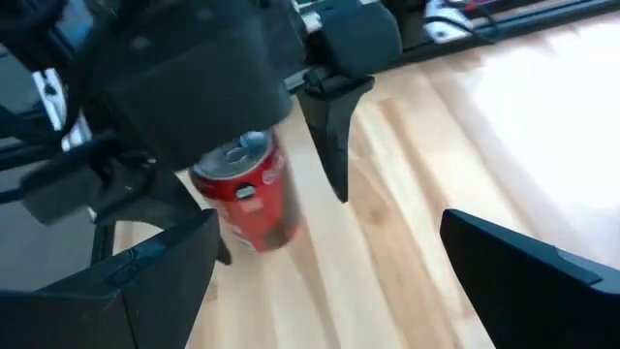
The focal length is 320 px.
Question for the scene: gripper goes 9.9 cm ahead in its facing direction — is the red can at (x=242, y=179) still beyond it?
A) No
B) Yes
A)
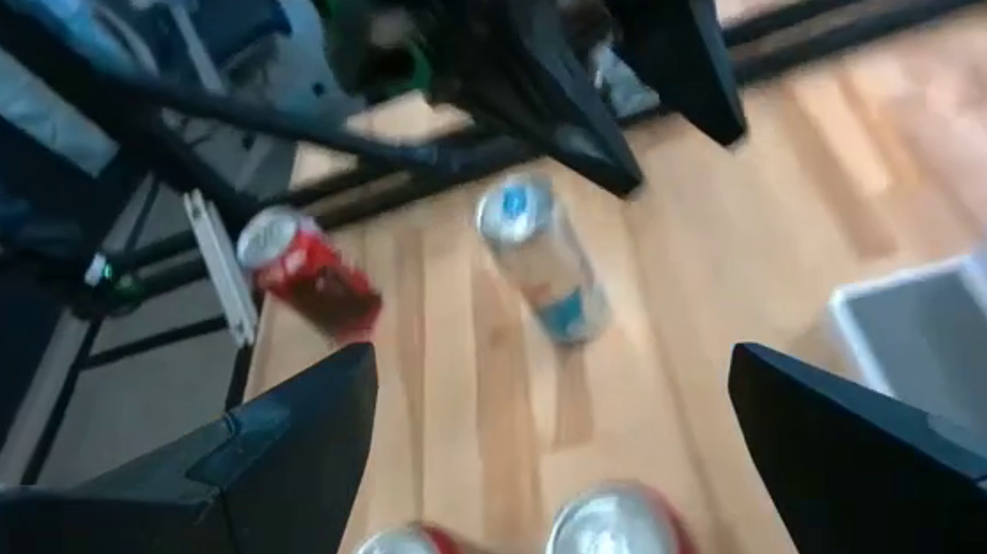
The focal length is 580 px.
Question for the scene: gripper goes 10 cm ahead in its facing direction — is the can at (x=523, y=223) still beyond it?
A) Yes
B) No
A)
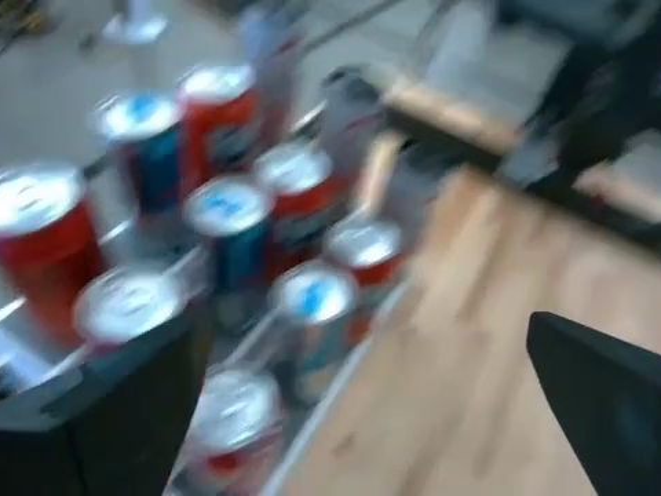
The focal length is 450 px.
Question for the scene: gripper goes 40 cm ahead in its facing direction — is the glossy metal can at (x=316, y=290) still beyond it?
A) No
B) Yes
A)
